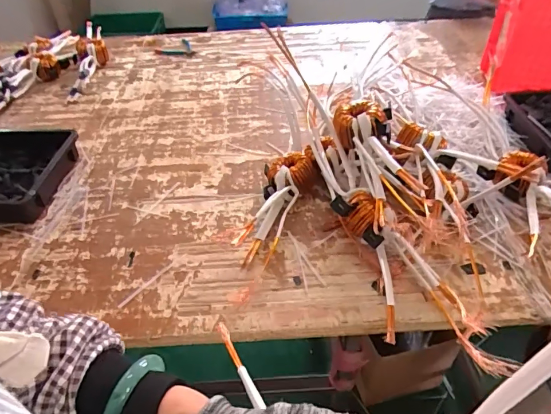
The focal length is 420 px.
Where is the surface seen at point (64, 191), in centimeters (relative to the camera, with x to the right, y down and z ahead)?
(-44.0, -3.2, 86.9)

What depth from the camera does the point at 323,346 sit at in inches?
35.10

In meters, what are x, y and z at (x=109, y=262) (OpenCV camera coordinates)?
(-0.285, 0.096, 0.715)

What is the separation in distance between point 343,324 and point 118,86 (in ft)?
3.326

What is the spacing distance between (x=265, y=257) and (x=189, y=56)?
3.114ft

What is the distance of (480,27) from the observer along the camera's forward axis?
57.33 inches

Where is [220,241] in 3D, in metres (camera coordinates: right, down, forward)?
(-0.097, 0.061, 0.742)

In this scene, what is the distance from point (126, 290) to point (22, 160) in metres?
0.470

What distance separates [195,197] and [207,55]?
0.748m

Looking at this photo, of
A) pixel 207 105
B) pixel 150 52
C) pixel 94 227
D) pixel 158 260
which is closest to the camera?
pixel 158 260

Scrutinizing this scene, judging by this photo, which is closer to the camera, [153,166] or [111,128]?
[153,166]

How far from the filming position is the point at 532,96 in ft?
3.270

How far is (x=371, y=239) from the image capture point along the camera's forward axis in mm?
674

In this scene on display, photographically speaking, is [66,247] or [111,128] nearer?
[66,247]

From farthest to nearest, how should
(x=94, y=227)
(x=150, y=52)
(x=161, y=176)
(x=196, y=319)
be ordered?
(x=150, y=52), (x=161, y=176), (x=94, y=227), (x=196, y=319)

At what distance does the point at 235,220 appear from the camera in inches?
30.95

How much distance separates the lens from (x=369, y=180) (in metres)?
0.759

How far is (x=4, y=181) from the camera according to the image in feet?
2.837

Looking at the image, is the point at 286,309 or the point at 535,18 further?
the point at 535,18

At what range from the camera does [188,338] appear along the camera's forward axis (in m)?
0.608

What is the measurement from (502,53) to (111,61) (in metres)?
1.198

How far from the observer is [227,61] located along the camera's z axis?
1.370 m

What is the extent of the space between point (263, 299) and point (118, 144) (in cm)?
58.6
